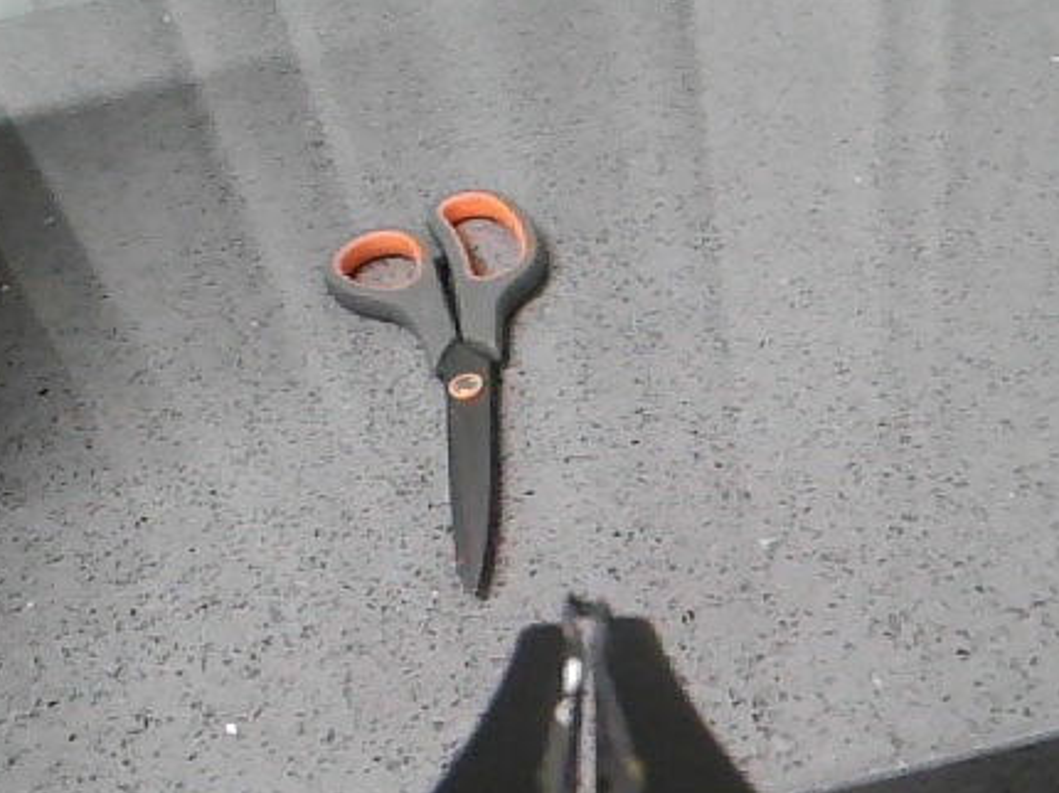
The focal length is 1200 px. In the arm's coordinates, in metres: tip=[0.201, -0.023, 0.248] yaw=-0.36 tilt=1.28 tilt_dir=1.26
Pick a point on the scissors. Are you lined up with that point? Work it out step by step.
Scissors: at (456, 343)
Going straight down, the gripper lands: below the picture
Error right in the picture ≈ -0.063 m
Error up in the picture ≈ 0.248 m
Picture right, in the arm's axes = (cos(yaw), sin(yaw)) = (cos(-0.36), sin(-0.36)) = (0.936, -0.352)
Picture up, in the arm's axes = (-sin(yaw), cos(yaw)) = (0.352, 0.936)
Move = error right · picture right + error up · picture up = -0.063 · (0.936, -0.352) + 0.248 · (0.352, 0.936) = (0.028, 0.254) m
Target = tip + move = (0.201, -0.023) + (0.028, 0.254) = (0.229, 0.231) m
Distance to move = √(0.028² + 0.254²) = 0.256 m
Lined up (within 0.02 m)? 0.256 ≥ 0.02, so no
